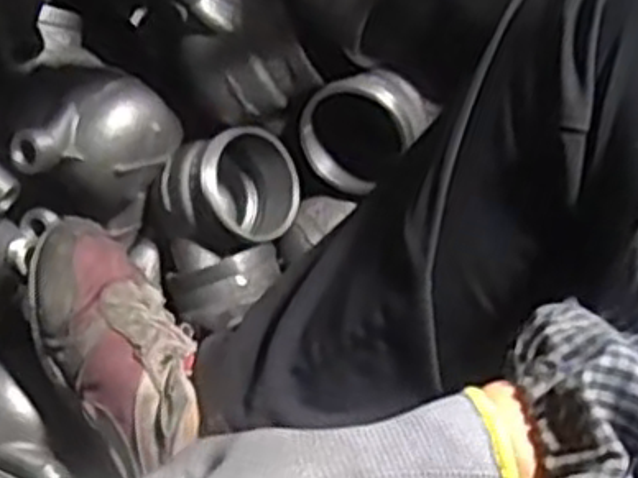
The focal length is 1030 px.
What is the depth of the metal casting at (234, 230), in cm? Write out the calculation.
Opposite edges: (231, 126), (229, 322)
Actual span ≈ 13.5 cm
Span in pixels = √((231 − 229)² + (322 − 126)²) = 196 px
Depth = focal length × actual span / span in pixels = 1030 × 13.5 / 196 = 70.9 cm
